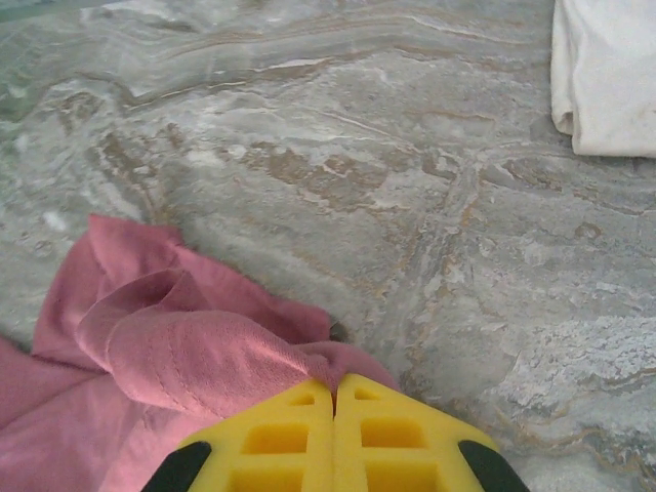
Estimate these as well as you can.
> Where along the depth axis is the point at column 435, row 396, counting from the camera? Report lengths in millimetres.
248 millimetres.
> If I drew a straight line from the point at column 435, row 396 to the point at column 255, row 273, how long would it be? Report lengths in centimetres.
15.1 centimetres.
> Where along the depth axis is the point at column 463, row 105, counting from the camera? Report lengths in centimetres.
29.8 centimetres.
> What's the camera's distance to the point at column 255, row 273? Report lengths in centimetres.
30.2 centimetres.
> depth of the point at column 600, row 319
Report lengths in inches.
9.4 inches.
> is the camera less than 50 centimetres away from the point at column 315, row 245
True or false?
True.
